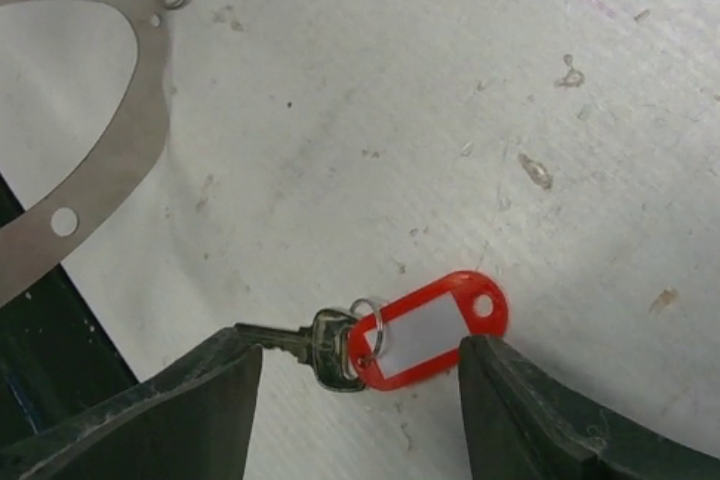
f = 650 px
How wide is the red-tagged key at pixel x=458, y=307, for grasping purposes, in centimeters? Just the number.
Answer:
2.2
Report the depth value at the silver key at pixel x=314, y=344. Report lengths in centimeters. Just the number.
Answer:
19.6
I'd like the distance from the camera to the red-tagged key at pixel x=458, y=307. Report lengths in centimeters. Just the number.
Answer:
17.0
What distance separates the silver key at pixel x=314, y=344 from the red-tagged key at pixel x=458, y=307, in centimeters? Just the number.
Answer:
4.9
